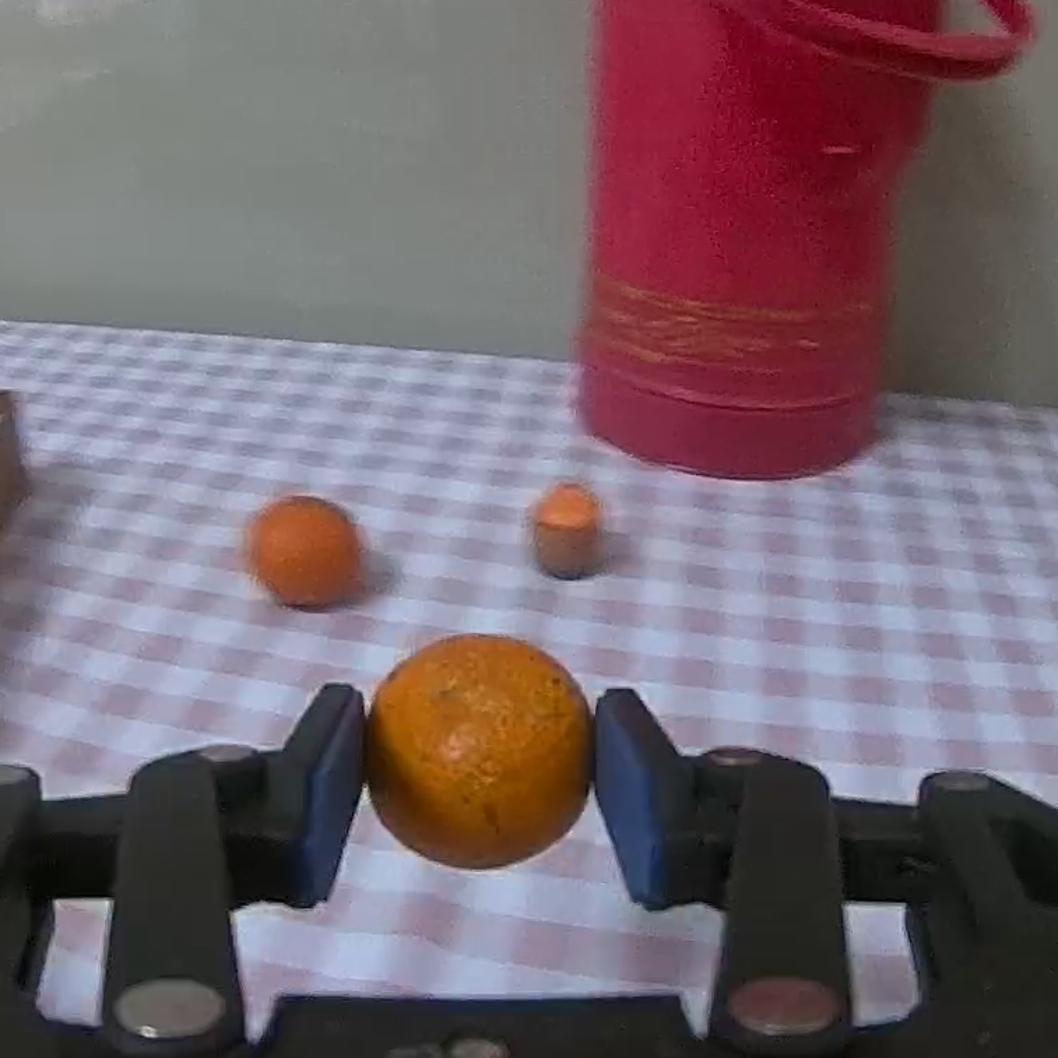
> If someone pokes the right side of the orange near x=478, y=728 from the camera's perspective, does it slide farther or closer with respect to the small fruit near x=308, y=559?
Closer.
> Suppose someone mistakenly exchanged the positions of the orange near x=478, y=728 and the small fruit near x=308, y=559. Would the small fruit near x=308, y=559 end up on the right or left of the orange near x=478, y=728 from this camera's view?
Right.
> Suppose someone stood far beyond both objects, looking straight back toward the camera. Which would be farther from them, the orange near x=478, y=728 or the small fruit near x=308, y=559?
The orange.
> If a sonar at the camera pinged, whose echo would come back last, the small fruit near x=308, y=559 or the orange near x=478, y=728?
The small fruit.
